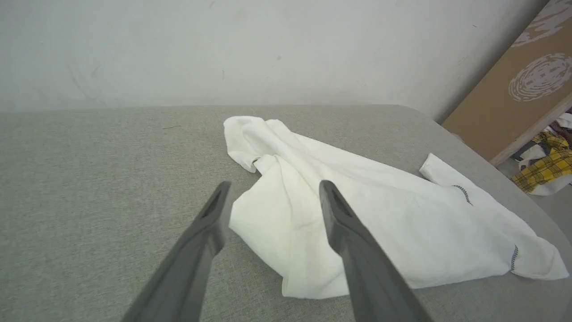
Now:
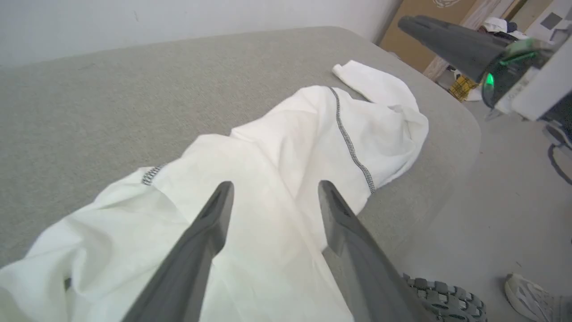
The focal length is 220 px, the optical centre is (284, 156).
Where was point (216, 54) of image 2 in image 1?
[297, 130]
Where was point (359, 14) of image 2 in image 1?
[428, 94]
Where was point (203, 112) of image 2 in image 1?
hidden
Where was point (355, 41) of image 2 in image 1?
[433, 128]
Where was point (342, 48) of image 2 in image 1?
[422, 138]
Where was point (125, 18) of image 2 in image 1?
[211, 75]
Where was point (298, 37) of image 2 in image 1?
[376, 119]
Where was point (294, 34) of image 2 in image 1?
[371, 114]
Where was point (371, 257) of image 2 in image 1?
on the gripper
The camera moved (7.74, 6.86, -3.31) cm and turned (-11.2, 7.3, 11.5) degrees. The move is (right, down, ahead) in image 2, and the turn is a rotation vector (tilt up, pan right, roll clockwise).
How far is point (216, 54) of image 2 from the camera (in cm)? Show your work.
Match in image 1: (297, 130)
Lens distortion: small
Without the rotation = (297, 130) rotated by (11.2, -7.3, -11.5) degrees = (259, 86)
Shift in x = 259 - 216 = 43 px
Pixels from centre = 259 - 284 = -25 px
Depth = (focal length · move right - pixels from centre · move ahead) / shift = (220 · 7.74 - (-25) · (-3.31)) / 43 = (1702.8 - 82.75) / 43 = 1620.05 / 43 = 37.7 cm
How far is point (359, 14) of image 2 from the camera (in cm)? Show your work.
Match in image 1: (428, 94)
Lens distortion: small
Without the rotation = (428, 94) rotated by (11.2, -7.3, -11.5) degrees = (382, 25)
Shift in x = 382 - 359 = 23 px
Pixels from centre = 382 - 284 = 98 px
Depth = (focal length · move right - pixels from centre · move ahead) / shift = (220 · 7.74 - 98 · (-3.31)) / 23 = (1702.8 - (-324.38)) / 23 = 2027.18 / 23 = 88.1 cm
